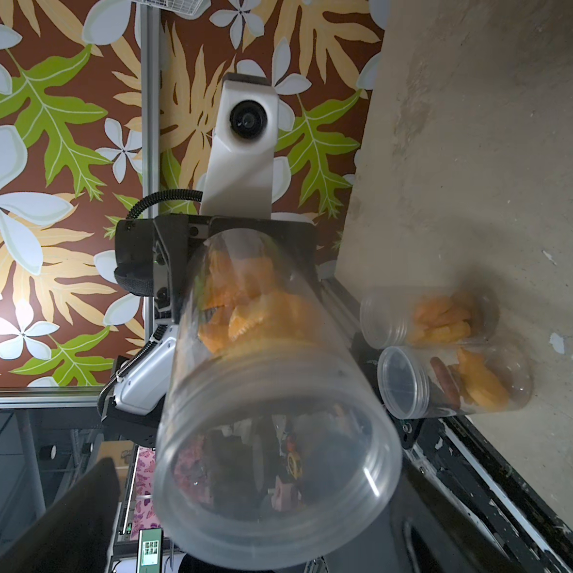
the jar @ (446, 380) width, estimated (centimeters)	6.5
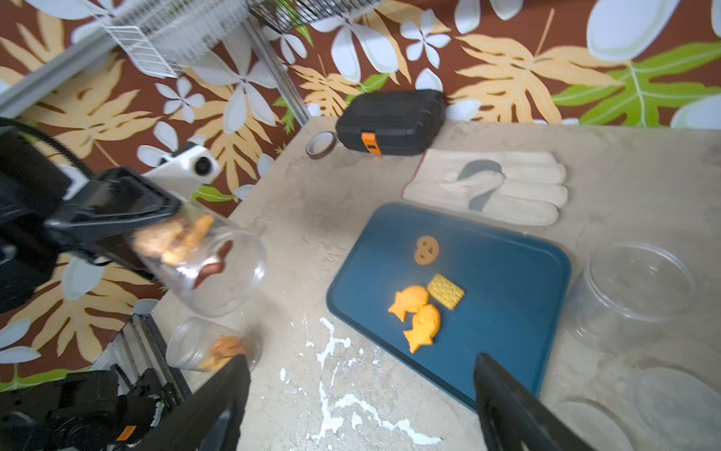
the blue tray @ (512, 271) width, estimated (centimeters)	22.1
